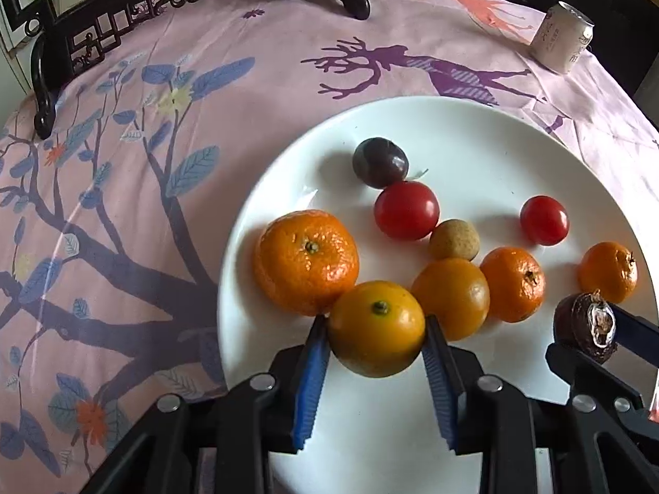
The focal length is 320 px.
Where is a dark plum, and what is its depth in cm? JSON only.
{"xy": [378, 163], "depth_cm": 15.8}
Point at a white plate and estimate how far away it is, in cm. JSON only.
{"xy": [375, 471], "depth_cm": 11.3}
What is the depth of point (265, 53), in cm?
23.7
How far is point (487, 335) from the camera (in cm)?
15.4
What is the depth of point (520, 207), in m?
0.195
